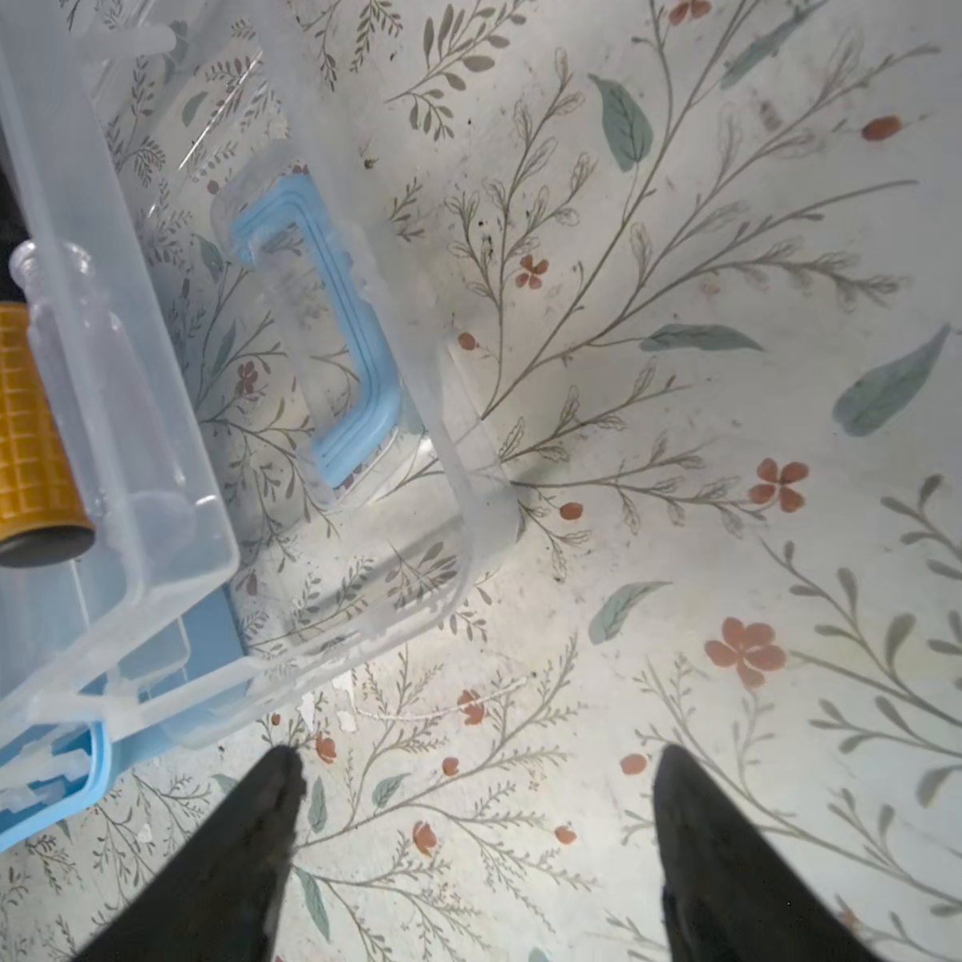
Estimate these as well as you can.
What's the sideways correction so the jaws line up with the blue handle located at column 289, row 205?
left by 0.084 m

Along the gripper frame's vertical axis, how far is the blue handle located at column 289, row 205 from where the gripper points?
up by 0.077 m

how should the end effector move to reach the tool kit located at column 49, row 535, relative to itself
left by 0.087 m, up by 0.026 m, forward by 0.033 m

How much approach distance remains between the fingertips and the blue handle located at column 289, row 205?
roughly 0.213 m

